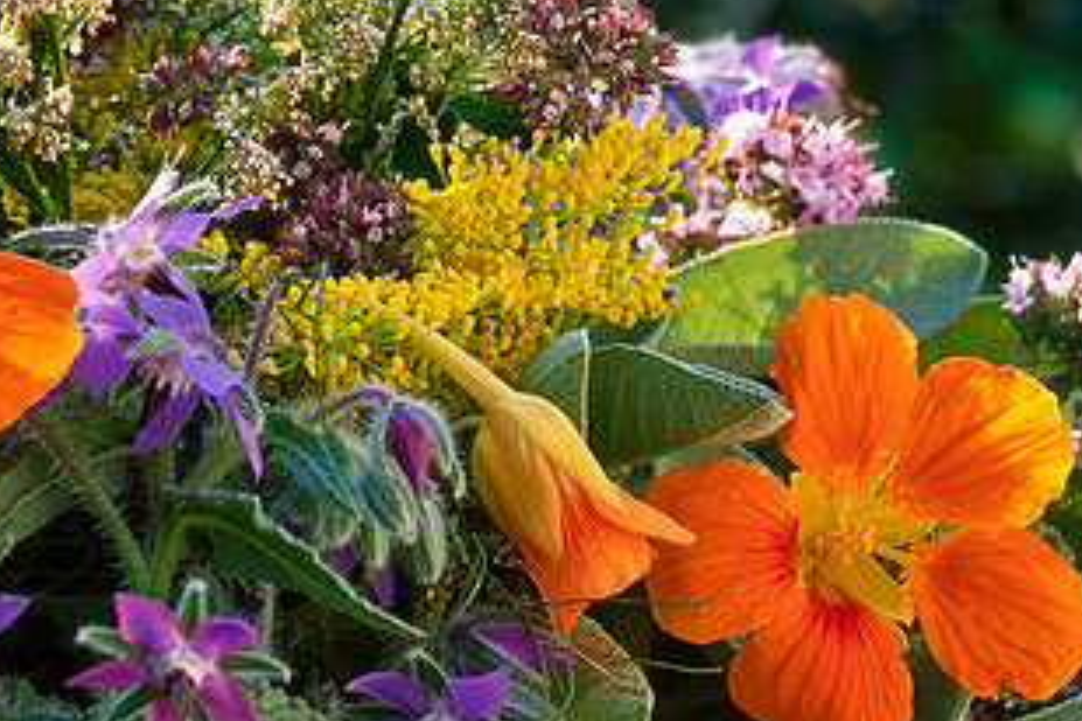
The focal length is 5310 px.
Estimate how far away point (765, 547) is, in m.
0.719
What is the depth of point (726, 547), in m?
0.719
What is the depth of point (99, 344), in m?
0.691
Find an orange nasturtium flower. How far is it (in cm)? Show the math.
Location: (877, 537)
Edge pixels: (754, 715), (1003, 369)
Size in pixels = √((1003 - 754)² + (715 - 369)²) = 426 px
True size ≈ 5.8 cm
Depth = focal length · true size / size in pixels = 5310 · 5.8 / 426 = 72.3 cm
